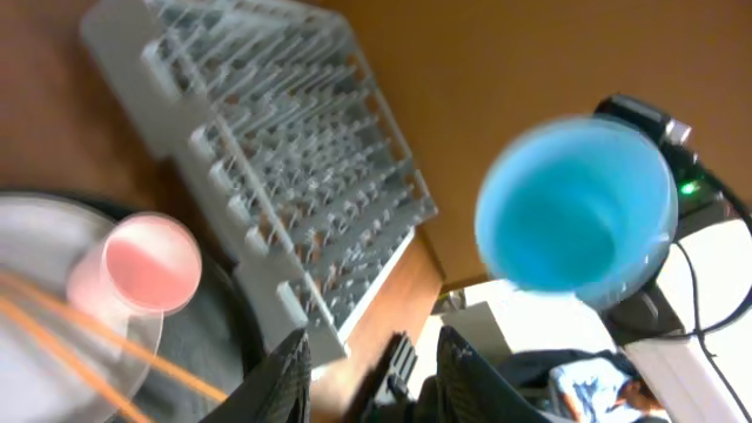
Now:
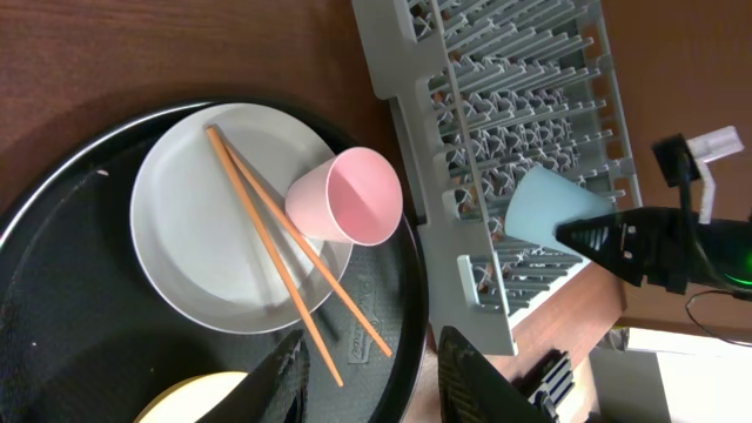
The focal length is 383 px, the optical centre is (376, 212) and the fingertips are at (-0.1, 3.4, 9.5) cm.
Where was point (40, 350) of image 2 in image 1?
out of view
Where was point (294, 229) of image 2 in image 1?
[86, 318]
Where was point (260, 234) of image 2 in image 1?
[43, 340]
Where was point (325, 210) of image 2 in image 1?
[113, 291]
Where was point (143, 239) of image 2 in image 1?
out of view
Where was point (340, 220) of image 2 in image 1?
[134, 294]
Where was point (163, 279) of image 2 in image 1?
out of view
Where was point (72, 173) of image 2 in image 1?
out of view
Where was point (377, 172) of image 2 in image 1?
[163, 236]
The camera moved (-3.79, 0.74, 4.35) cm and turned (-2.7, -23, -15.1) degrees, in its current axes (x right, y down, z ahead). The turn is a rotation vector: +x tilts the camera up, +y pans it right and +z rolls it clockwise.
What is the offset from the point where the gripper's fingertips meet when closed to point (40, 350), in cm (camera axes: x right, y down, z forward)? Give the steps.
In image 1: out of view, so can't triangulate
Estimated depth ≈ 23.4 cm
Right of the camera ≈ -20.8 cm
Down from the camera ≈ 8.6 cm
Offset = (right, down, depth) - fingertips = (-20.8, 8.6, 23.4) - (-0.1, 3.4, 9.5) = (-20.7, 5.2, 13.9) cm
Between the fingers? no
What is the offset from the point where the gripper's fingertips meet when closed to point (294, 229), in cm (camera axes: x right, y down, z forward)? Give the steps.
In image 1: (86, 318)
Lens distortion: small, but there's too little parallax to triangulate reliably
Estimated depth ≈ 34.0 cm
Right of the camera = (x - centre x) * depth / focal length = (294 - 376) * 34.0 / 383 = -7.3 cm
Down from the camera = (y - centre y) * depth / focal length = (229 - 212) * 34.0 / 383 = 1.5 cm
Offset = (right, down, depth) - fingertips = (-7.3, 1.5, 34.0) - (-0.1, 3.4, 9.5) = (-7.2, -1.9, 24.5) cm
Between the fingers? no
